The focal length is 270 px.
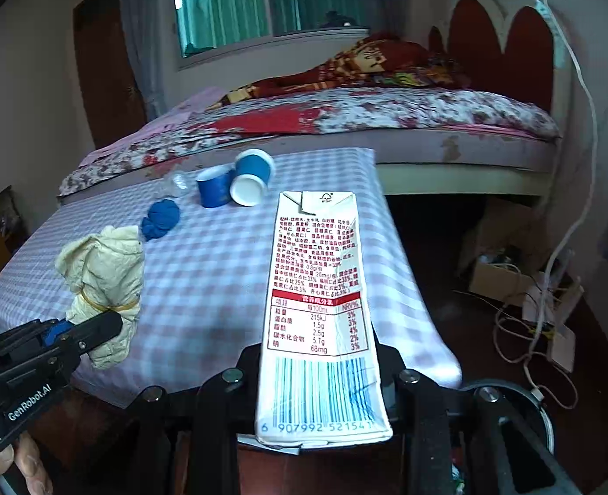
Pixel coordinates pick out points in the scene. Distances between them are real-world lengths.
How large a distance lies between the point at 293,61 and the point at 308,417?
2.18m

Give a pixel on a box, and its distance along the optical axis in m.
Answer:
(512, 277), 0.608 m

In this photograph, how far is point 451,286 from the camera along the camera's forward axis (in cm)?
75.6

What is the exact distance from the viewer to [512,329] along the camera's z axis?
0.58 metres

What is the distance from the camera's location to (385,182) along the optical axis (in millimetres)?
711

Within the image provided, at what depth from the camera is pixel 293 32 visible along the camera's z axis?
5.258ft

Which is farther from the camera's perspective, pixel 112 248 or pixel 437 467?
pixel 112 248

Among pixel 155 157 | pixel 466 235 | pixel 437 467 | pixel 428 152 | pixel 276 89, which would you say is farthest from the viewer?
pixel 276 89

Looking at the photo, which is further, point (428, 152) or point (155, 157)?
point (155, 157)

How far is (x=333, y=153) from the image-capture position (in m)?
0.56

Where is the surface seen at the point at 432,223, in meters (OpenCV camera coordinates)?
(0.527, -0.103, 1.021)

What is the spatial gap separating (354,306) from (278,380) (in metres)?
0.03

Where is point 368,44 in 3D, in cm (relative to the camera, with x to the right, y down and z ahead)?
(37.7, -125.8, 128.6)

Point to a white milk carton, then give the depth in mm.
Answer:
[315, 303], 86 mm

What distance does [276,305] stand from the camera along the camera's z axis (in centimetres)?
8.5

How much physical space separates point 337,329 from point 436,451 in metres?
0.05

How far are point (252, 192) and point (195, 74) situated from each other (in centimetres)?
208.8

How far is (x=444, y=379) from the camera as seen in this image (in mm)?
164

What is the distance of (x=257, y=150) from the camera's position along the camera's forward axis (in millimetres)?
431
